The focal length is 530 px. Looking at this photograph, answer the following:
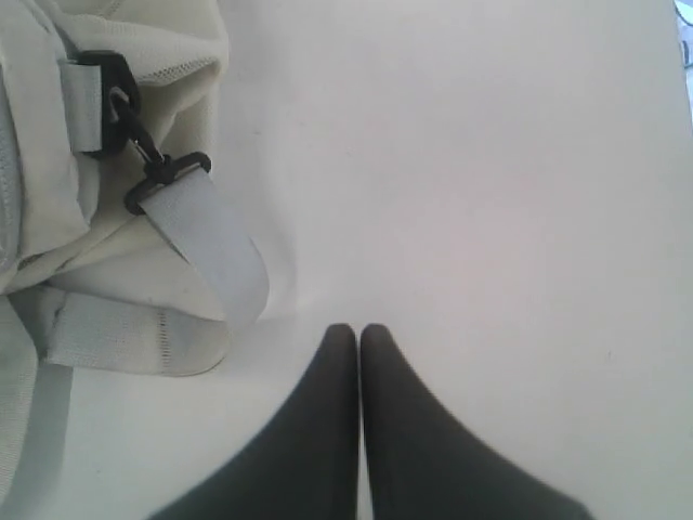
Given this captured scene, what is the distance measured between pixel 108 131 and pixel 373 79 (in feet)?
0.583

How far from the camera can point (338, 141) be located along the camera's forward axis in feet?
1.129

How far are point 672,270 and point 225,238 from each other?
0.926 feet

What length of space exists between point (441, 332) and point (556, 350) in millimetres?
71

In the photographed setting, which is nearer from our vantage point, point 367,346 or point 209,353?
point 367,346

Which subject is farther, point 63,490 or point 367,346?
point 63,490

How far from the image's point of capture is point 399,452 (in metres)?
0.070

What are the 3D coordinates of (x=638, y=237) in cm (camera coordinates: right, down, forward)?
(19.0, 0.1, 35.0)

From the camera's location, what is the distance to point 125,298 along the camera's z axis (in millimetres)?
309

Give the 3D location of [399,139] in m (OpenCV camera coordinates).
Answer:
(0.035, -0.064, 0.349)

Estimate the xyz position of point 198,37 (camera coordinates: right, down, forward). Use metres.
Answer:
(-0.077, -0.104, 0.281)

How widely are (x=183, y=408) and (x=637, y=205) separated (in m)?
0.311

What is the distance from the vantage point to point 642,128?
369mm

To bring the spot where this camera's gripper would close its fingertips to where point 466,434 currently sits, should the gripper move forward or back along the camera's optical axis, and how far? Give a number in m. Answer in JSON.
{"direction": "back", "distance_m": 0.045}

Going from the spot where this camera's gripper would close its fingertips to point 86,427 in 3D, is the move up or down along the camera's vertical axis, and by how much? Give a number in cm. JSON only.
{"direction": "down", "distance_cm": 7.0}

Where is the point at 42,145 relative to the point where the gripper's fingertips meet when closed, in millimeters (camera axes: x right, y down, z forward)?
(-127, -71, 103)

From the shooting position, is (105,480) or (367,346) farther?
(105,480)

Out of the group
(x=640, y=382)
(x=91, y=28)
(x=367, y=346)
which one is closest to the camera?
(x=367, y=346)

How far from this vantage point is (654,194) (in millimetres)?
358

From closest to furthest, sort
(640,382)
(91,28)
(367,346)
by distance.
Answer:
(367,346) < (91,28) < (640,382)

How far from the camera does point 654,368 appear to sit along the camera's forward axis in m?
0.330

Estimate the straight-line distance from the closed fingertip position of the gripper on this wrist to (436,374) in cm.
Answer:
20.9

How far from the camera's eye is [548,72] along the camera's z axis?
371 millimetres

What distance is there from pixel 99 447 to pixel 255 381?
8.9cm

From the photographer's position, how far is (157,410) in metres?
0.299

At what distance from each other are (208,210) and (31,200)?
8.1 cm

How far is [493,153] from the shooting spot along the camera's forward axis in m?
0.353
